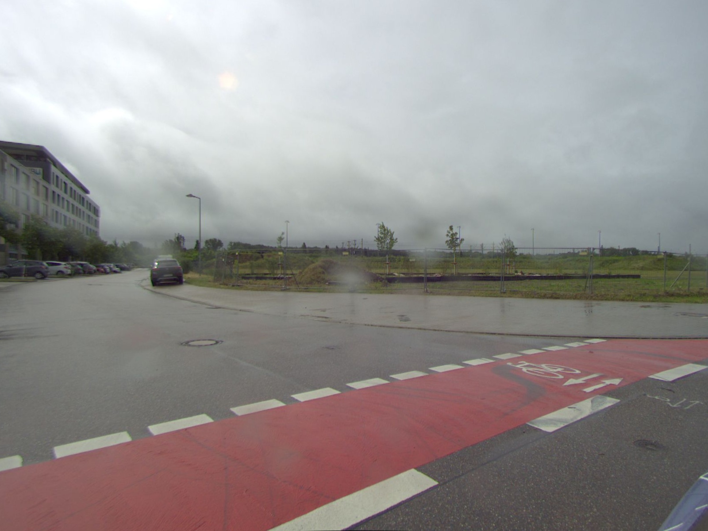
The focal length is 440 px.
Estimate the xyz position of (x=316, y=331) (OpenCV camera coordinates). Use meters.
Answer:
(-0.82, 1.39, 9.70)

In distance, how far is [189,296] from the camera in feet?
66.0

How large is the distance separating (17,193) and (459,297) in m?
75.5

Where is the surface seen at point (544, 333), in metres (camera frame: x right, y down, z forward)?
(4.00, 1.37, 9.17)

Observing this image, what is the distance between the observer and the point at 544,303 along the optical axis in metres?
15.1

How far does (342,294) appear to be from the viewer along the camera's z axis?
19388mm

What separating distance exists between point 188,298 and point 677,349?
1725 centimetres

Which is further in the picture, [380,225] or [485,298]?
[380,225]

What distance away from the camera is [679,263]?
62.4 ft

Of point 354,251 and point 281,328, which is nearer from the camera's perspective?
point 281,328

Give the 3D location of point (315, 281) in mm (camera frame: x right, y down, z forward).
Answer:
(-2304, 898, 26482)

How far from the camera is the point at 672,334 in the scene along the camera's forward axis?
8.87 m

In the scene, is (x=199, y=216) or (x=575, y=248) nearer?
(x=575, y=248)

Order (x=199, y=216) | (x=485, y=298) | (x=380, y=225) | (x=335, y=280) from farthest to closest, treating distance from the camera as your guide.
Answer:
(x=380, y=225), (x=199, y=216), (x=335, y=280), (x=485, y=298)

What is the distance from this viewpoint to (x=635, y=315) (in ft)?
37.8

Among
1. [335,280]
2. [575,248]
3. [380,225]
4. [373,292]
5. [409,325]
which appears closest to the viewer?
[409,325]

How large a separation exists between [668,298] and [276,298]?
15.3 metres

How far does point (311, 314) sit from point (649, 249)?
567 inches

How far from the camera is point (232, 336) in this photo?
866 cm

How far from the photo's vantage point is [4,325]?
10.5 meters

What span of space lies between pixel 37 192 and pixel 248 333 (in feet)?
291

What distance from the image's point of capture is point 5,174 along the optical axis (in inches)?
2431

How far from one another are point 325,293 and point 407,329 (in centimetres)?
1043
